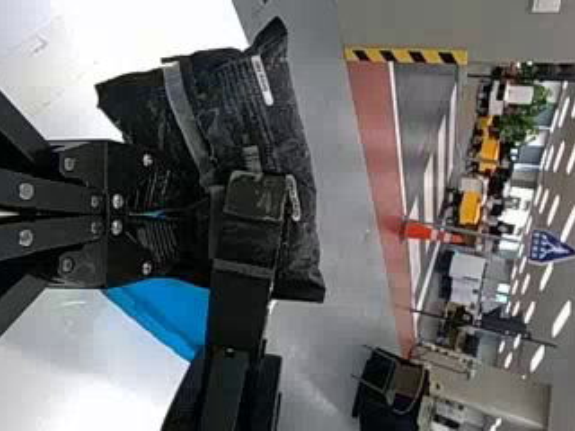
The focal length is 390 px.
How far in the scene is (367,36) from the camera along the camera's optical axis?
2.424m

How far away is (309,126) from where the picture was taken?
2.405 m

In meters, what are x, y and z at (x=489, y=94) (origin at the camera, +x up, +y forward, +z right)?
(2.443, 7.477, 4.062)

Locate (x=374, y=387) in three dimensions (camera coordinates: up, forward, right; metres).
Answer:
(-1.896, 4.218, 0.965)

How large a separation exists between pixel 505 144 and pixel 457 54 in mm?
6009

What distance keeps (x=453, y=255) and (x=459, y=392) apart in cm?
281.8

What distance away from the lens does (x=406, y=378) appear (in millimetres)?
4139

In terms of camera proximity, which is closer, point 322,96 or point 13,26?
point 13,26

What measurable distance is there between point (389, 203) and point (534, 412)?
13.542ft

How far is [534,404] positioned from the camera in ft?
18.064

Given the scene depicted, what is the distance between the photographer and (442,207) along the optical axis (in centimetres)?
754.6

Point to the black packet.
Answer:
(248,117)

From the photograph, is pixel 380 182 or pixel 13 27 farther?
pixel 380 182

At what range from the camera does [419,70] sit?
4374 millimetres

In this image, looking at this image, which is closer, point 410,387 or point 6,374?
point 6,374

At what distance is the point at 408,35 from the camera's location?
7.522ft

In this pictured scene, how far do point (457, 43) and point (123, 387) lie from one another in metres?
2.406

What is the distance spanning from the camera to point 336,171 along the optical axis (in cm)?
287.8
